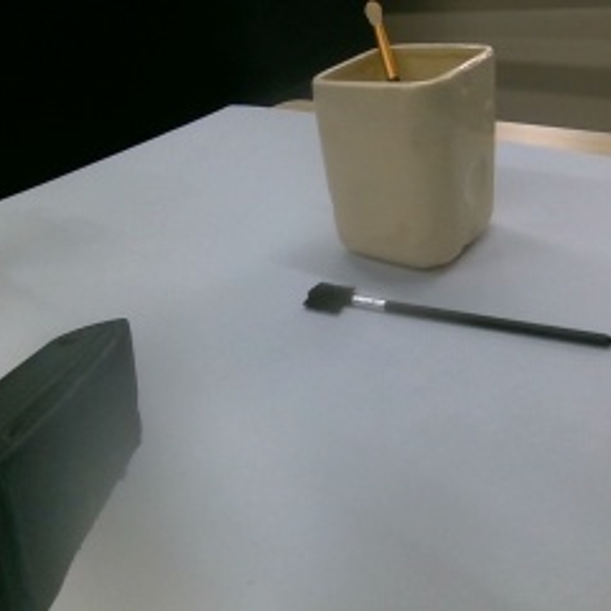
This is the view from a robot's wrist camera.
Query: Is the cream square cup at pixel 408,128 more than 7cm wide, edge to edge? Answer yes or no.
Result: yes
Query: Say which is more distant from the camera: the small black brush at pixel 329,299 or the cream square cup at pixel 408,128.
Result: the small black brush
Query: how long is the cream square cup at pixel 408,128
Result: 5.3in
